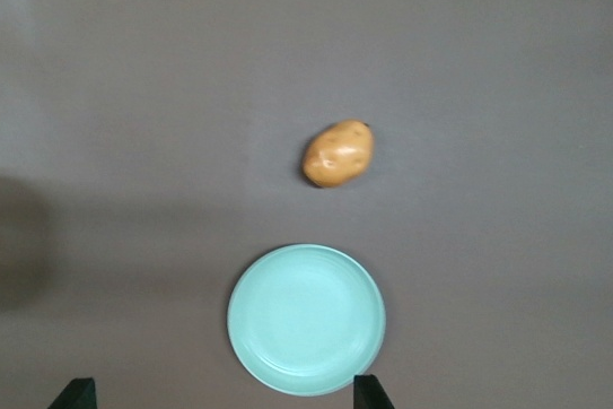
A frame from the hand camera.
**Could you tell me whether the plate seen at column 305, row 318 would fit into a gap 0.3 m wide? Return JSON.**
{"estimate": true}

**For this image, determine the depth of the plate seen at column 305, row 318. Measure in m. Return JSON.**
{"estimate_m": 0.568}

